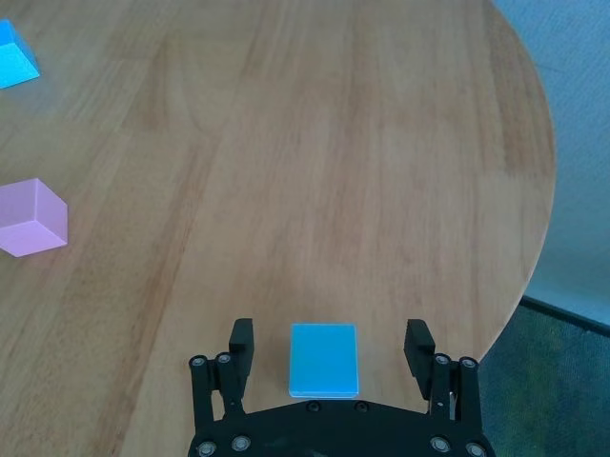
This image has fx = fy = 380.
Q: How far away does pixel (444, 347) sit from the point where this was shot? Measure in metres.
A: 0.197m
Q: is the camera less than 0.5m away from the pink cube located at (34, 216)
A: Yes
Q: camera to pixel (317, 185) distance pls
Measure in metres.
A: 0.246m
